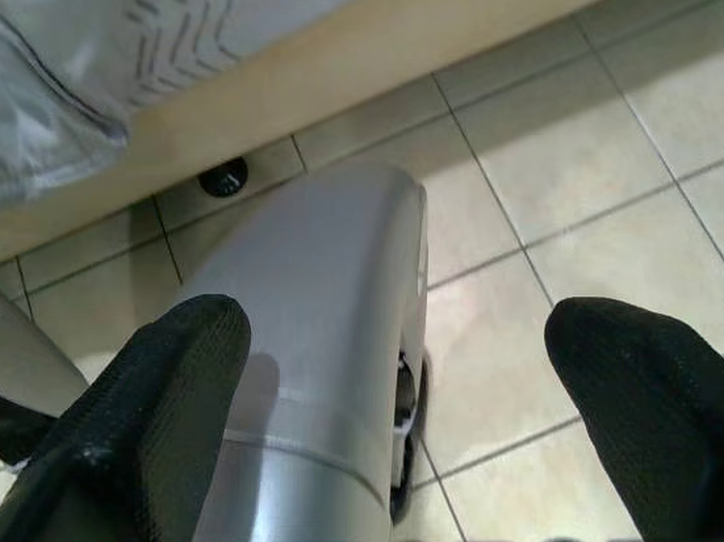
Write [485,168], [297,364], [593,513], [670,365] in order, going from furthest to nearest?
1. [485,168]
2. [593,513]
3. [297,364]
4. [670,365]

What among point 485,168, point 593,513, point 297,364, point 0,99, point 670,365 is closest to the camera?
point 670,365

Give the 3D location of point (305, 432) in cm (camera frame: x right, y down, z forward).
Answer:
(-1.4, 3.9, 12.8)

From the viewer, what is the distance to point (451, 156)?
661 millimetres

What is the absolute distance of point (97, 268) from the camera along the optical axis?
667 mm

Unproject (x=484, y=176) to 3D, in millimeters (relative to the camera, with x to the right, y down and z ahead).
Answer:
(149, -115, 653)

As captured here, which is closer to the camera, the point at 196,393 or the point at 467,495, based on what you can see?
the point at 196,393

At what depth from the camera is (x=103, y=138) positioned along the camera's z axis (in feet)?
1.10

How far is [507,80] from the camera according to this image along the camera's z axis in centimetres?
67.8

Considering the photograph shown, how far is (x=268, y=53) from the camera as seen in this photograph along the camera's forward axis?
0.41 metres

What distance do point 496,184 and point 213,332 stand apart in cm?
60.4

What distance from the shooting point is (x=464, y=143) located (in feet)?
2.18

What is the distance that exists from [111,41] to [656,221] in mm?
578

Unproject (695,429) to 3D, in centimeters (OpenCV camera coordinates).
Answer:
(3.9, 1.9, 6.2)

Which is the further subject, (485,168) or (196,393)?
(485,168)

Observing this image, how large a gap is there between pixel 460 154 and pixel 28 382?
51.1 centimetres

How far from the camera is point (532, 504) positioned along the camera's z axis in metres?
0.54

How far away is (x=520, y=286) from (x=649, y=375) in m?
0.56

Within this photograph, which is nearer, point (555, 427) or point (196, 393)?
point (196, 393)

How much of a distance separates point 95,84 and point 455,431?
1.504 ft

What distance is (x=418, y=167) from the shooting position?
66.1 cm

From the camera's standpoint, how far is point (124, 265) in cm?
66.5

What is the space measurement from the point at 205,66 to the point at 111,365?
348 millimetres
